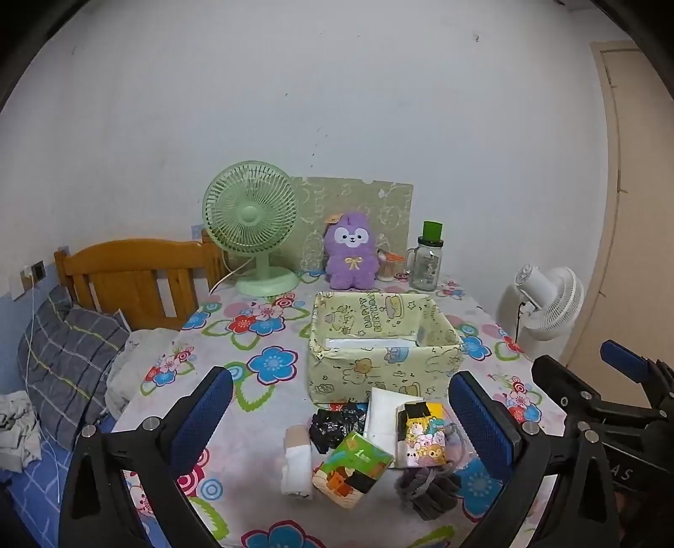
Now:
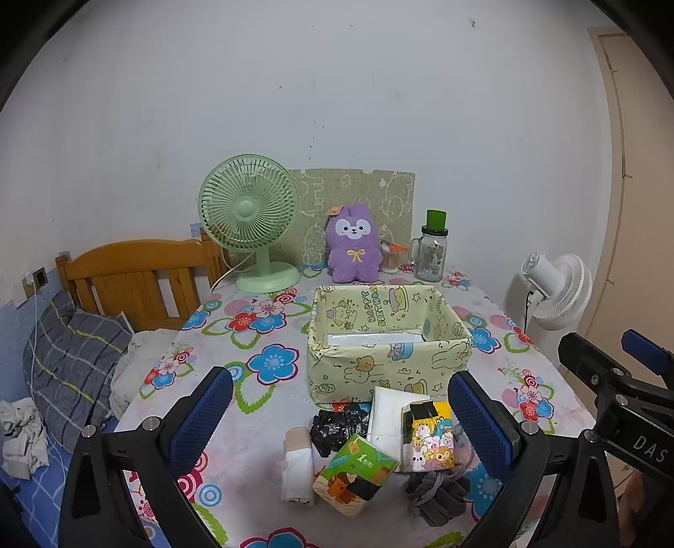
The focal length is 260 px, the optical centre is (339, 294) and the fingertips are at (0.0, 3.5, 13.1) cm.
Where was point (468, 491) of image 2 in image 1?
[459, 487]
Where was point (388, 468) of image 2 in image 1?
[384, 463]
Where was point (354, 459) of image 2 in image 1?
[352, 454]
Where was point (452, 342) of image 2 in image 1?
[445, 347]
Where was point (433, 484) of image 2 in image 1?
[426, 479]
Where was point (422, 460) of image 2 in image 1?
[415, 456]
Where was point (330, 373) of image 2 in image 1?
[329, 374]
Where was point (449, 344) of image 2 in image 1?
[442, 349]
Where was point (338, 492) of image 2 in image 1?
[336, 485]
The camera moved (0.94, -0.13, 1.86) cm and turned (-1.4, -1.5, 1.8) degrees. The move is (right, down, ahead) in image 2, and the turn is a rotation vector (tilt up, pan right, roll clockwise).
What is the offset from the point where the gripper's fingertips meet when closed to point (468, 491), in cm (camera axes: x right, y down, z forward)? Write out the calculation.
Same point in image 1: (459, 487)
Lens distortion: too large to triangulate
Estimated depth ≈ 16.8 cm
Right of the camera ≈ 12.1 cm
Down from the camera ≈ 18.4 cm
From the fingertips = (right, down, depth) - fingertips = (12.1, 18.4, 16.8) - (0.0, 3.5, 13.1) = (12.1, 14.9, 3.7) cm
Between the fingers? no
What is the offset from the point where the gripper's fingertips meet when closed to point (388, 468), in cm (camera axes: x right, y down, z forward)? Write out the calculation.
Same point in image 1: (384, 463)
Lens distortion: too large to triangulate
Estimated depth ≈ 19.0 cm
Right of the camera ≈ 4.3 cm
Down from the camera ≈ 15.4 cm
From the fingertips = (right, down, depth) - fingertips = (4.3, 15.4, 19.0) - (0.0, 3.5, 13.1) = (4.3, 11.9, 5.9) cm
Between the fingers? no
